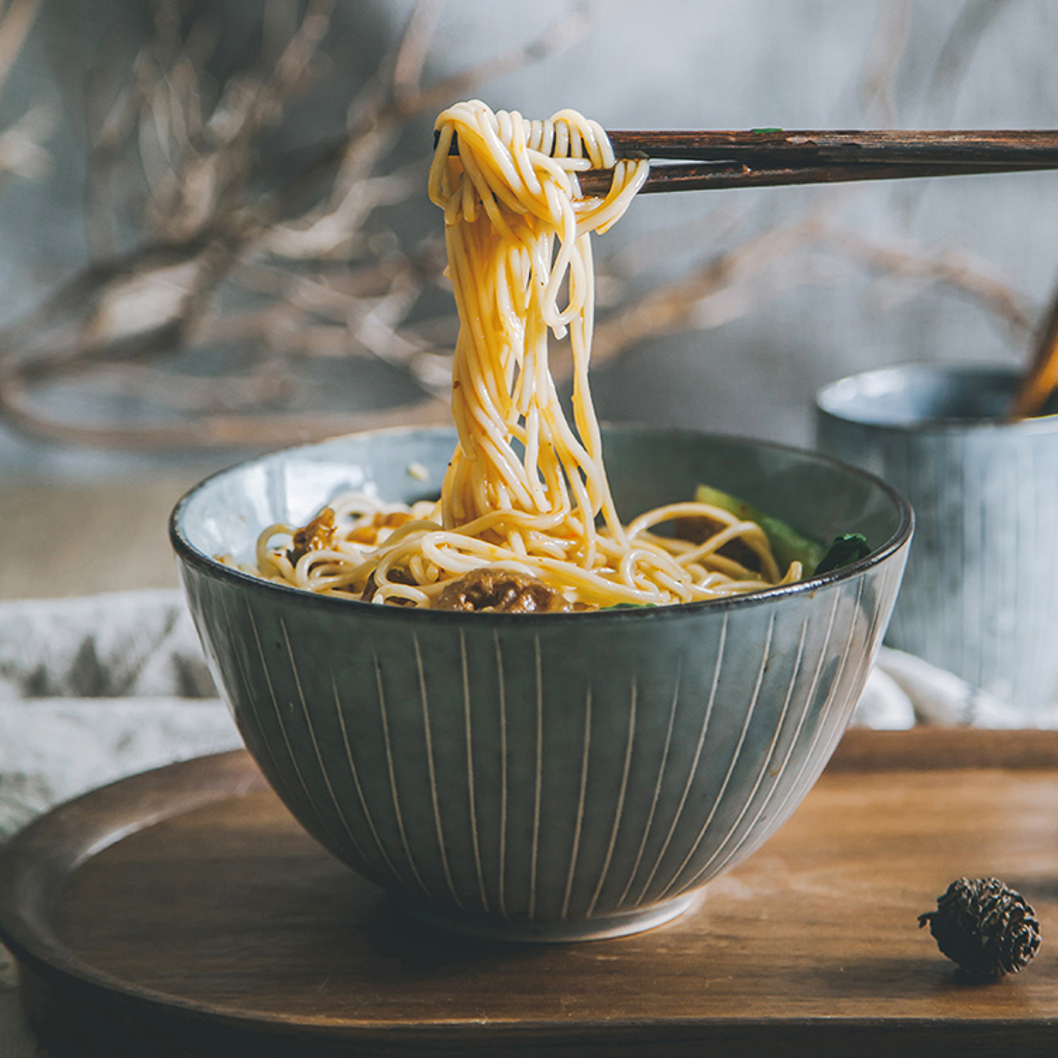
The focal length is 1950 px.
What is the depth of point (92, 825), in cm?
47.5
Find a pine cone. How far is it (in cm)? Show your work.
Location: (983, 927)
Edge pixels: (937, 903), (1034, 952)
Size in pixels = sqrt((1034 - 937)**2 + (952 - 903)**2) = 109 px
True size ~ 2.2 cm
Distance = focal length * true size / size in pixels = 1950 * 2.2 / 109 = 39.4 cm
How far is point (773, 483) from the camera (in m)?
0.485
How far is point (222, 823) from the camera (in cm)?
48.2
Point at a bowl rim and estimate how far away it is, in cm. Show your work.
Location: (581, 615)
Edge pixels: (175, 548), (909, 536)
Size in pixels = sqrt((909 - 175)**2 + (548 - 536)**2) = 734 px
True size ~ 14.5 cm
Distance = focal length * true size / size in pixels = 1950 * 14.5 / 734 = 38.5 cm
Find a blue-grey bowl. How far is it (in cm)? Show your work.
Location: (549, 694)
Edge pixels: (227, 694), (859, 689)
Size in pixels = sqrt((859 - 227)**2 + (694 - 689)**2) = 632 px
True size ~ 12.6 cm
Distance = focal length * true size / size in pixels = 1950 * 12.6 / 632 = 38.9 cm
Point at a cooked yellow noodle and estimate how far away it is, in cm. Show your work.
Location: (518, 406)
Edge pixels: (518, 114), (522, 572)
Size in pixels = sqrt((522 - 518)**2 + (572 - 114)**2) = 458 px
True size ~ 10.7 cm
Distance = focal length * true size / size in pixels = 1950 * 10.7 / 458 = 45.6 cm
